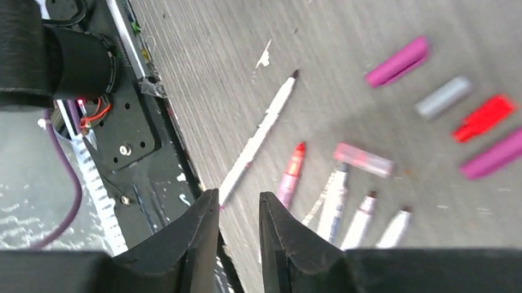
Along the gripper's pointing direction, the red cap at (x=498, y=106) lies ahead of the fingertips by 2.6 inches.
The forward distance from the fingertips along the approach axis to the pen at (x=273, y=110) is 4.5 inches.
